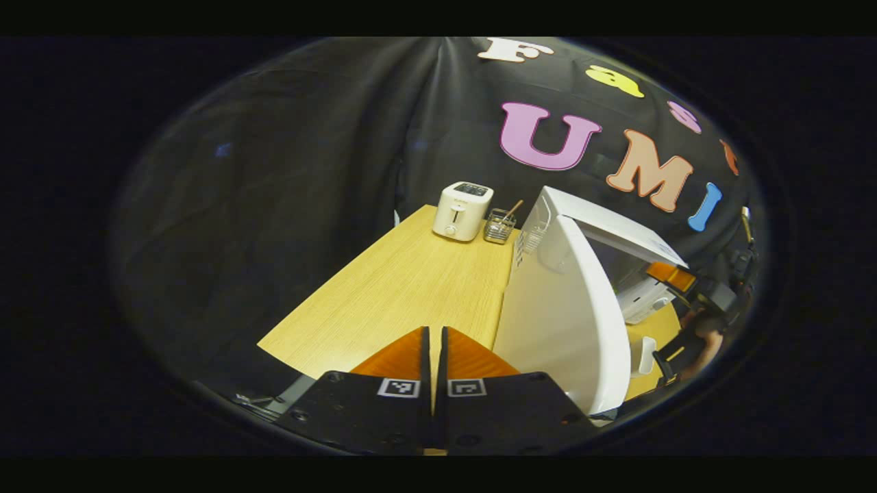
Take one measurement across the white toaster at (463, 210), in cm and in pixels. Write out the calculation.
Actual size ≈ 12.7 cm
Opposite edges: (438, 202), (483, 217)
Size in pixels = √((483 - 438)² + (217 - 202)²) = 47 px
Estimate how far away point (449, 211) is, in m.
0.552
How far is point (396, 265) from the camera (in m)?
0.472
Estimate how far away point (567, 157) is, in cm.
53.4
